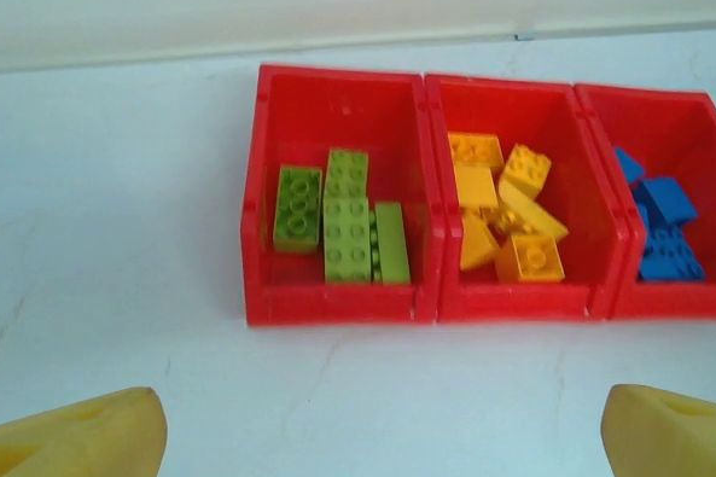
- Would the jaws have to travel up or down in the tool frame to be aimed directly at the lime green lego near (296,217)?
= down
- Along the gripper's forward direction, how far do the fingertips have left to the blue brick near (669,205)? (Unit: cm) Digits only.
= 28.3
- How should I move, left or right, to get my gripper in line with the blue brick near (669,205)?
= right
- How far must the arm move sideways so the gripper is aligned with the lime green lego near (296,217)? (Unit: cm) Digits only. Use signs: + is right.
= -5.8
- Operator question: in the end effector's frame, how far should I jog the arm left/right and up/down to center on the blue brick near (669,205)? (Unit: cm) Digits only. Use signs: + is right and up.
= [23.4, -7.1]
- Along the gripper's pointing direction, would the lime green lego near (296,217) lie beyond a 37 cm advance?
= no
